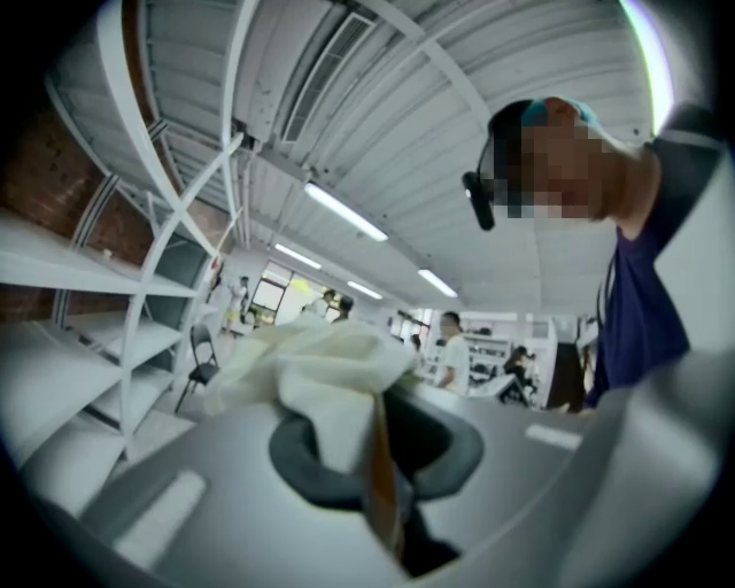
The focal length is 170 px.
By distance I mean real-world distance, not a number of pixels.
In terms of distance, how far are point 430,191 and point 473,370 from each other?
11.625 ft

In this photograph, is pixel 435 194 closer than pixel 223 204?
No

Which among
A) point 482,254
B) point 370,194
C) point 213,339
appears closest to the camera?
point 370,194

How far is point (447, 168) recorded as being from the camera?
1.428 meters

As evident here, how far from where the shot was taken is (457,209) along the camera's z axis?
187.3cm

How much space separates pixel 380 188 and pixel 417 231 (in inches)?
35.18

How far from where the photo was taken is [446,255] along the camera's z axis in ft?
9.343

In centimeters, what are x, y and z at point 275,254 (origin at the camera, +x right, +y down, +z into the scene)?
(-261.5, -110.6, 442.4)

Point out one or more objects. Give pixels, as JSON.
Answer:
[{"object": "cream garment", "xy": [316, 373]}]

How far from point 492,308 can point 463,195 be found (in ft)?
10.594

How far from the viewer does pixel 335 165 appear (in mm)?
1754

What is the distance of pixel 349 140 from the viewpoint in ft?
4.628

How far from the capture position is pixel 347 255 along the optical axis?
13.084ft

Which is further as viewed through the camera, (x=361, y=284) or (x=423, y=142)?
(x=361, y=284)

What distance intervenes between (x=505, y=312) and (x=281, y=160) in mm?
5083

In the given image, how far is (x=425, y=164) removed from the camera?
4.846 ft

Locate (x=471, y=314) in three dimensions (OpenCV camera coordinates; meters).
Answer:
(2.601, 0.513, 4.003)

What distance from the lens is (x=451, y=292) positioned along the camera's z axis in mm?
3325
